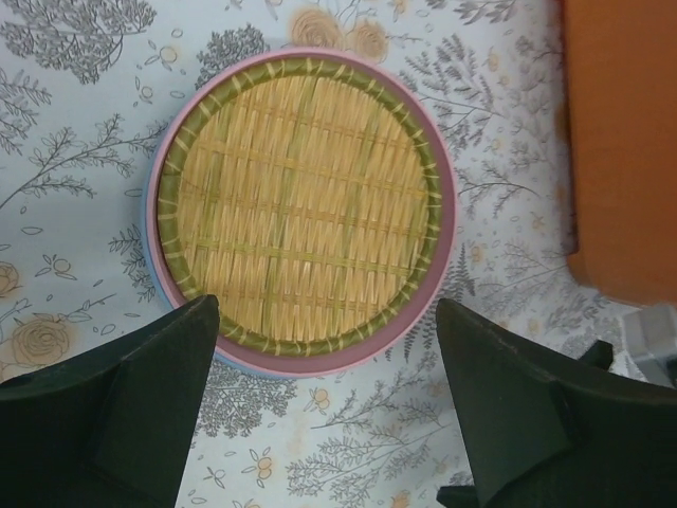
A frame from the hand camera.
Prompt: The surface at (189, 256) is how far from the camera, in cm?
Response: Approx. 23 centimetres

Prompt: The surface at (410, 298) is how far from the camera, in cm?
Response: Approx. 29 centimetres

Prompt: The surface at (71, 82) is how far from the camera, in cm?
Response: Approx. 22 centimetres

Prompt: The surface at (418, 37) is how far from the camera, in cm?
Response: Approx. 31 centimetres

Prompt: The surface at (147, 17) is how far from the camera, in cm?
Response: Approx. 23 centimetres

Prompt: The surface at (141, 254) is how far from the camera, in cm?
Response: Approx. 24 centimetres

